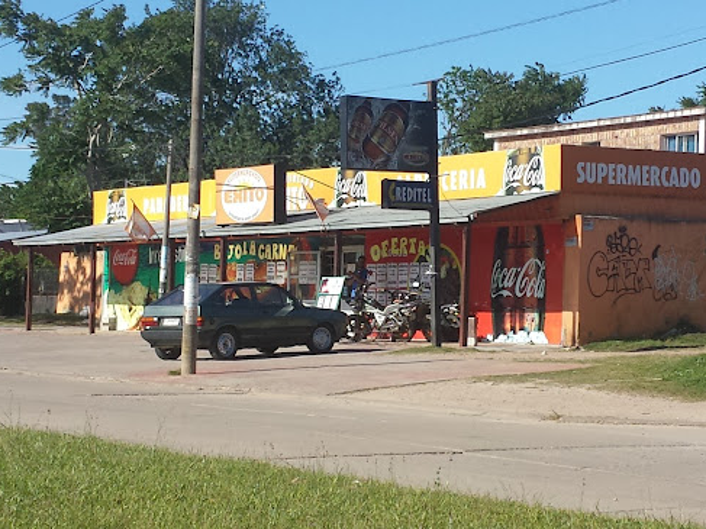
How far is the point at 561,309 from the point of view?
27373mm

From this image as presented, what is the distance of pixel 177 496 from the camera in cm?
815

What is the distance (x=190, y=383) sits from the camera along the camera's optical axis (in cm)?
2030

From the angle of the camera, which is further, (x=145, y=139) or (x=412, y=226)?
(x=145, y=139)

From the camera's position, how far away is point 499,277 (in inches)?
1146

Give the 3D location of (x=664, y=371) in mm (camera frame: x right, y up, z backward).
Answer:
(4846, -1669, -18771)

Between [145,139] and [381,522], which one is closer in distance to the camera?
[381,522]

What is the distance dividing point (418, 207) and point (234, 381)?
7679mm

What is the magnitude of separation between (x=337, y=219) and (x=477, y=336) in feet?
17.0

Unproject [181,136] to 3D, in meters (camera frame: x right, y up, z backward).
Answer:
(-9.70, 7.24, -69.43)

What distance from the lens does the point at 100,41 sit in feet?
204

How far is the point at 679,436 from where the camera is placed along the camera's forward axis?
45.0 feet

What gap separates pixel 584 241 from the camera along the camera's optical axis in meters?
26.9

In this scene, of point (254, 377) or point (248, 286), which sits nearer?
point (254, 377)

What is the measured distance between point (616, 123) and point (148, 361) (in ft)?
93.2

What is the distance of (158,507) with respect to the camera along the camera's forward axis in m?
7.69

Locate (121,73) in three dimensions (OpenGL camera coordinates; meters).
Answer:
(-11.77, 9.72, -62.21)

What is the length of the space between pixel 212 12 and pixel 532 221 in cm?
5298

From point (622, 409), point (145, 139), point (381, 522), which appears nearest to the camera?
point (381, 522)

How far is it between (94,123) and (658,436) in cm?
5119

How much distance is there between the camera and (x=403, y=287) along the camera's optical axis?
31911 millimetres

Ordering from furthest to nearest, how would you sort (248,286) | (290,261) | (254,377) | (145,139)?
(145,139), (290,261), (248,286), (254,377)

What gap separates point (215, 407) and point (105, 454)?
6.27 m
